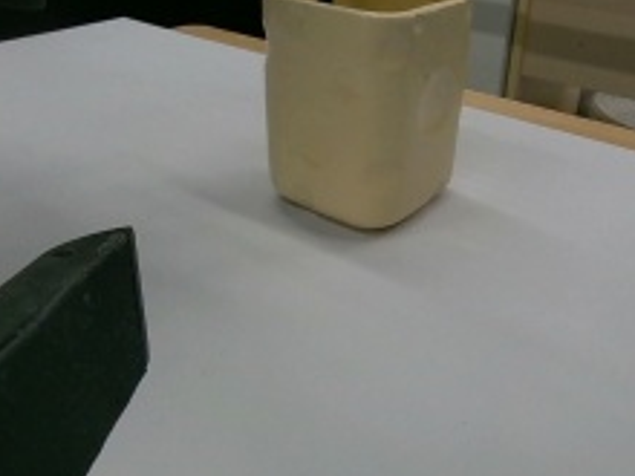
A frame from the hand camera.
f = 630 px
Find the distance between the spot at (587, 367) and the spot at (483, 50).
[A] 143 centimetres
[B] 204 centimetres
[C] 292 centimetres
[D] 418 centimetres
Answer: A
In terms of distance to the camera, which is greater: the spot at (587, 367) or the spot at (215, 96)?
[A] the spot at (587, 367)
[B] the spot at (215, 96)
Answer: B
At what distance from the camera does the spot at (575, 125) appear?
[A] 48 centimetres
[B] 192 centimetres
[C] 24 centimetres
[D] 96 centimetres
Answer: A
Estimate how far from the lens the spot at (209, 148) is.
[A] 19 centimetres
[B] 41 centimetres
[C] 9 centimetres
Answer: B
